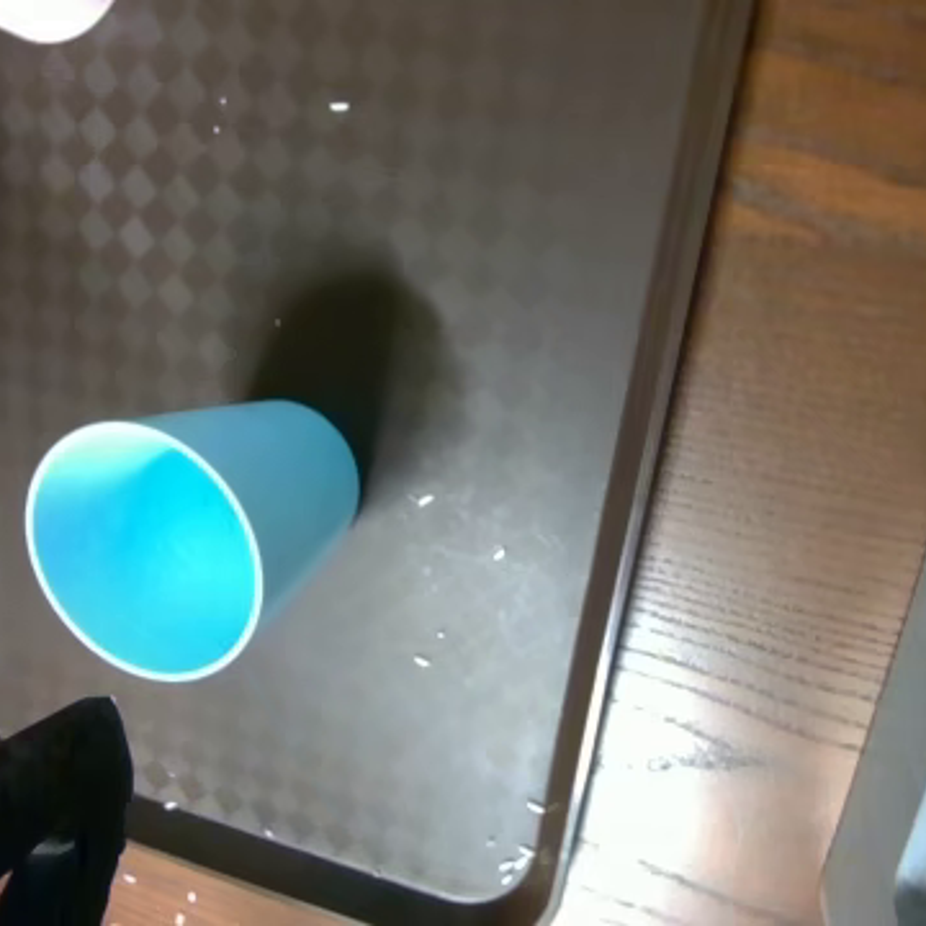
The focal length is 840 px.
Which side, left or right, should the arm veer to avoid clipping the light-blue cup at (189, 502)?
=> right
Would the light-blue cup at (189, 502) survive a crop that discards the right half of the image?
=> yes
